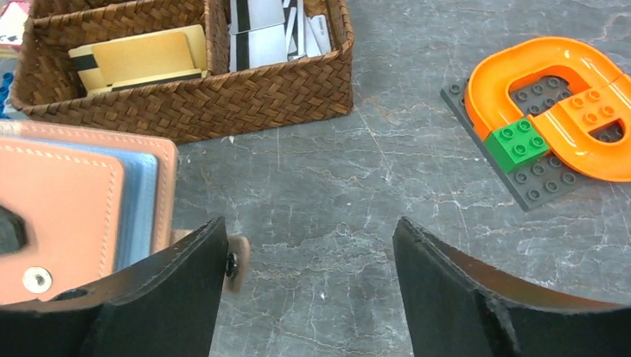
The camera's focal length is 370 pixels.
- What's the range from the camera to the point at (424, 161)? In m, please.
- 0.316 meters
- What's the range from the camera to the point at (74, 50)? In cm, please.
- 33.2 centimeters
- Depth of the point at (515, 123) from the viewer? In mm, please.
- 293 millimeters
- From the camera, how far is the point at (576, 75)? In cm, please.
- 31.1 centimeters
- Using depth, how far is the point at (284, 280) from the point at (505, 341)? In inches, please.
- 9.1 inches
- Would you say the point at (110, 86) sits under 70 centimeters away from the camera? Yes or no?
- yes
